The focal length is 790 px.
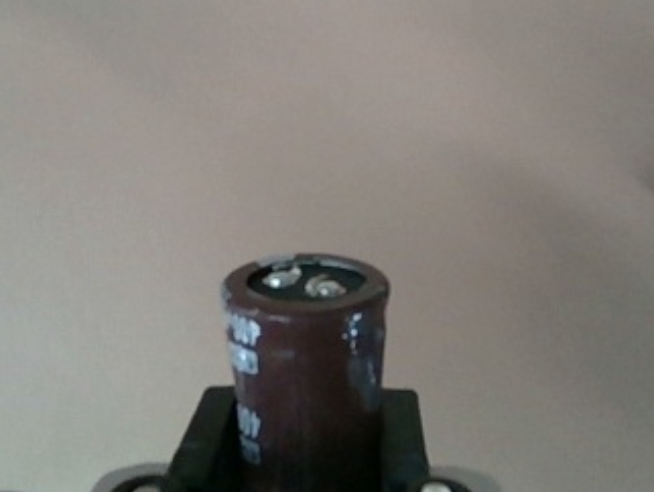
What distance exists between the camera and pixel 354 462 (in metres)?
0.145

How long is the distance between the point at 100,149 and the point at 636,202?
0.726 feet

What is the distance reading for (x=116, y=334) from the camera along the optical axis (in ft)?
1.287

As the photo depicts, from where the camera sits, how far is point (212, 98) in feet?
1.031

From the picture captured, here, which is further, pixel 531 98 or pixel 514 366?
pixel 514 366

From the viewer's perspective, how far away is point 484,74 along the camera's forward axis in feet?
0.908

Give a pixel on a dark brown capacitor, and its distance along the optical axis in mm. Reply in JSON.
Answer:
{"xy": [307, 369], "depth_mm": 137}

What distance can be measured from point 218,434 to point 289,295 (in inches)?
1.09

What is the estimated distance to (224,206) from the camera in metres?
0.338

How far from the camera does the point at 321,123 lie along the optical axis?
0.305 m

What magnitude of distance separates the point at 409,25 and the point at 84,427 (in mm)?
282

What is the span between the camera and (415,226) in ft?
1.032

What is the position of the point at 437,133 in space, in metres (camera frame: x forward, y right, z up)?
(0.293, 0.042, 0.043)

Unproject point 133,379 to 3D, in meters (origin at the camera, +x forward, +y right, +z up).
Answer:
(0.404, -0.096, -0.065)

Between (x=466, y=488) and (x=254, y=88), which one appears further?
(x=254, y=88)

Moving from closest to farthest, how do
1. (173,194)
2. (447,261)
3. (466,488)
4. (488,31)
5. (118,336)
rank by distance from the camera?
(466,488) → (488,31) → (447,261) → (173,194) → (118,336)

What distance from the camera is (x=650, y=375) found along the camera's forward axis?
0.316m

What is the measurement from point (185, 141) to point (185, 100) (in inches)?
0.71
